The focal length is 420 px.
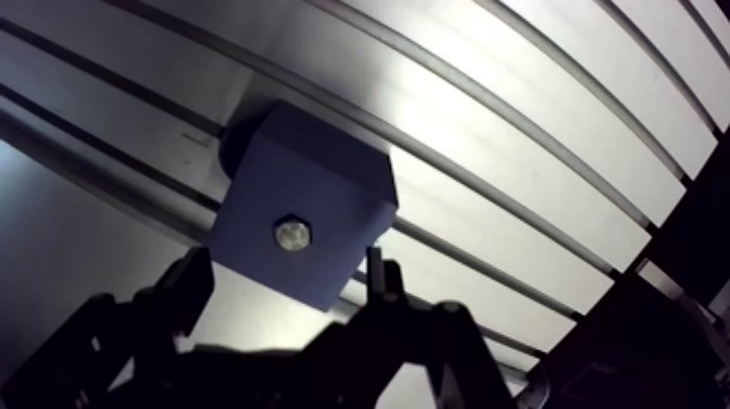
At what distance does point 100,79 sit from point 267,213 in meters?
0.16

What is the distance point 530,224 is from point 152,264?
0.906 ft

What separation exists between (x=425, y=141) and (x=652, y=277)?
5.890ft

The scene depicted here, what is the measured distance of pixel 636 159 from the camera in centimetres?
25.1

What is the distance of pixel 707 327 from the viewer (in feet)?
4.68

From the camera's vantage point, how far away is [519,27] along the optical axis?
22.1 centimetres

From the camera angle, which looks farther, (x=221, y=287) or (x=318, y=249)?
(x=221, y=287)

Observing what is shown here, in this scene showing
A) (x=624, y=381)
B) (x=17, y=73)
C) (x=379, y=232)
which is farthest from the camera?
(x=624, y=381)

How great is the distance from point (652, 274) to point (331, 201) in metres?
1.84

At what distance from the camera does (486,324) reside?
0.32 m

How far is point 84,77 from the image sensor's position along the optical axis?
8.88 inches

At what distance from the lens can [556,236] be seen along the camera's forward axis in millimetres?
290

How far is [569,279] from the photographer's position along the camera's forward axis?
0.30 metres

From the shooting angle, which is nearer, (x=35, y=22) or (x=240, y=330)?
(x=35, y=22)

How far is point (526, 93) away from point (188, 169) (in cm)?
22.1

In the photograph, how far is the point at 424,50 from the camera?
0.23m

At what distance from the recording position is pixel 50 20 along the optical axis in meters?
0.20

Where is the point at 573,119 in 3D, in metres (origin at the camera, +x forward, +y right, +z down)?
(0.240, 0.138, -0.063)

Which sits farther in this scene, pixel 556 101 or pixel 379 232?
pixel 556 101

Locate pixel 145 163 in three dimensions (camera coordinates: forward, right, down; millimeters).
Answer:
(263, -151, -37)

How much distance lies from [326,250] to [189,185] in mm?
121

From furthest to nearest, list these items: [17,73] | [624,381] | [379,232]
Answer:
[624,381]
[17,73]
[379,232]

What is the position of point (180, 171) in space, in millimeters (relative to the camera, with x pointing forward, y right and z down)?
(258, -120, -30)
